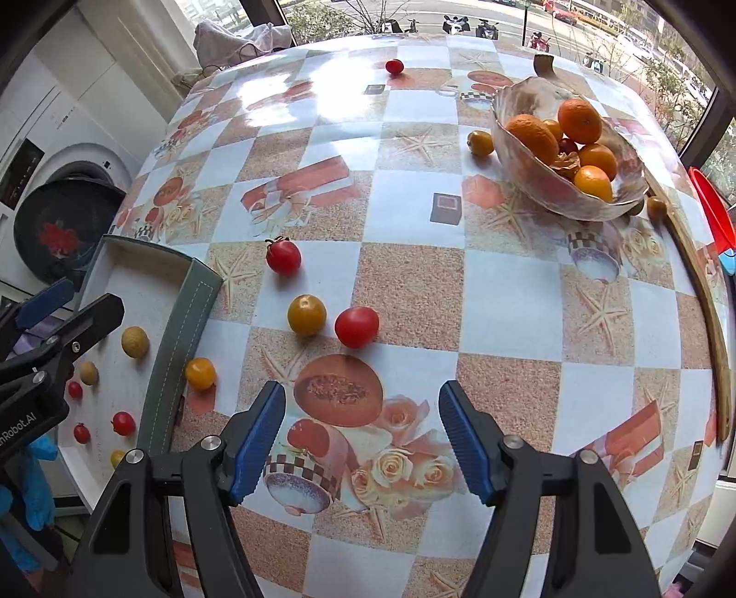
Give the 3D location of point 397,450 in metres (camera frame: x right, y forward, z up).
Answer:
(0.020, 0.141, -0.074)

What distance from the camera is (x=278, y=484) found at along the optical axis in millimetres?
148

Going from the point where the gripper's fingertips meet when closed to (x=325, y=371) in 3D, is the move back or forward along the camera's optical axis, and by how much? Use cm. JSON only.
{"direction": "forward", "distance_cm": 3.2}

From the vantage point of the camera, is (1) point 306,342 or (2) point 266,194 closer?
(1) point 306,342

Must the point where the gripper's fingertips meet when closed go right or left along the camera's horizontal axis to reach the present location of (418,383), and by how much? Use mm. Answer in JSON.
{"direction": "right", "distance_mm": 30}

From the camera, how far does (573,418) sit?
0.122 m

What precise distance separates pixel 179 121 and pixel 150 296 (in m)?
0.340

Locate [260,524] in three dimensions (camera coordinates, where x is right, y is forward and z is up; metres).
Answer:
(-0.067, 0.141, -0.140)

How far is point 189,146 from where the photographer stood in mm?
272

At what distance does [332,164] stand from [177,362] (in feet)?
0.621

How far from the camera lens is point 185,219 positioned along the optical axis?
0.745 ft

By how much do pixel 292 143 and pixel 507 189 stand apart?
0.618ft

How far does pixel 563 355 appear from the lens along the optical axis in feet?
0.439

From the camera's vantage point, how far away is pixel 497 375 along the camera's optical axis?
0.140 m

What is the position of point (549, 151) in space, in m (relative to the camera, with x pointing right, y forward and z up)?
(0.109, 0.117, 0.095)

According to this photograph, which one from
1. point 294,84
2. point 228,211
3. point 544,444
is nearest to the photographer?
point 544,444

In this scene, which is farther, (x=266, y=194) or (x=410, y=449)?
(x=266, y=194)

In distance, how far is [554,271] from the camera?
0.147 meters

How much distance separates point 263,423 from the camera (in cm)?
8.9

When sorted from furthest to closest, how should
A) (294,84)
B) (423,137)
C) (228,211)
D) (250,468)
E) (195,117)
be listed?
(195,117)
(294,84)
(228,211)
(423,137)
(250,468)

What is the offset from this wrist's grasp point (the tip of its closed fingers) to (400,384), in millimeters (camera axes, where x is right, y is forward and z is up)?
(20, 21, -2)

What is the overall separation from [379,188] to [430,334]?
10.9 centimetres

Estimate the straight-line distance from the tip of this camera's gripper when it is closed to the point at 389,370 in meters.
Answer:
0.029

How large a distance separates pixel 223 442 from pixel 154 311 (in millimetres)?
193

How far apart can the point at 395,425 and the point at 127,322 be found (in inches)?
10.18

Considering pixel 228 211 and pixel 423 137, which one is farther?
pixel 228 211

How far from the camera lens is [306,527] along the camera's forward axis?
13.7 centimetres
